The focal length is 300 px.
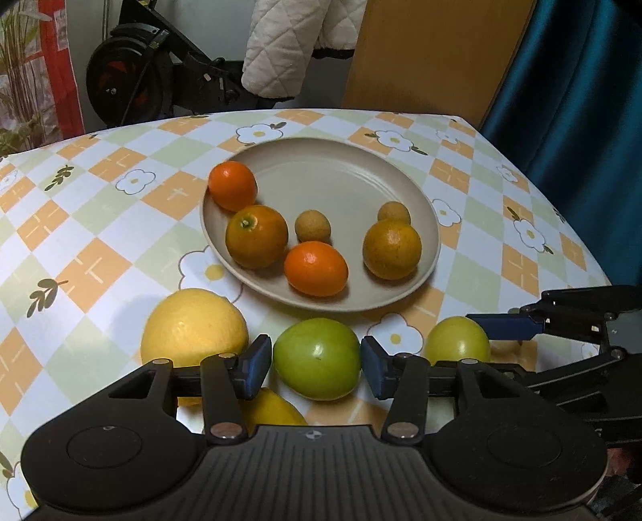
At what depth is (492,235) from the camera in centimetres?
29.0

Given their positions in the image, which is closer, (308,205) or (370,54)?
(308,205)

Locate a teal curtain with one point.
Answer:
[582, 120]

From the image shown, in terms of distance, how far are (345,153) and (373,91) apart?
1.211 ft

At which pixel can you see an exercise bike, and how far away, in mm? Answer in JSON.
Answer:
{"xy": [133, 80], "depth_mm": 791}

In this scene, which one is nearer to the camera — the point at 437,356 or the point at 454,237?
the point at 437,356

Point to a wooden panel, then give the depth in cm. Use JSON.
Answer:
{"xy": [433, 52], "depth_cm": 43.9}

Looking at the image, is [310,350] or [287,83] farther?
[287,83]

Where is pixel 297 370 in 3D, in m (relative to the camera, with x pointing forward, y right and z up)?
(0.141, -0.008, -0.048)

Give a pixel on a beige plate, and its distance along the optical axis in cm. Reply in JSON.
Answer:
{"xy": [321, 144], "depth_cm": 29.0}

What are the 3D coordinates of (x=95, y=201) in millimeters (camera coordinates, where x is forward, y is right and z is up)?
(232, -216, 69)

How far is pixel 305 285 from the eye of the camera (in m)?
0.189

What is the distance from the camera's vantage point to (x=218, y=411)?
67 millimetres

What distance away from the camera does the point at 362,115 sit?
41.3cm

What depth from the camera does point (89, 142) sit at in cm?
29.0

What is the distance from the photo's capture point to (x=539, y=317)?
0.501ft

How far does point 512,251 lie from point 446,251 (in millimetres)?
101

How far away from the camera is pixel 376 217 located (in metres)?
0.263

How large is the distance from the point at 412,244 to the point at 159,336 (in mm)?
167

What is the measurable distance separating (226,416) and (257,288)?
11.6 cm

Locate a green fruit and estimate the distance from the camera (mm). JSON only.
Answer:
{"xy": [317, 359], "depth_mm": 140}

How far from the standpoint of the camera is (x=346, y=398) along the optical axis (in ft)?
0.569

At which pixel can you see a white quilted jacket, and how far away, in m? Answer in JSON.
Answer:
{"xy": [289, 44], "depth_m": 0.555}
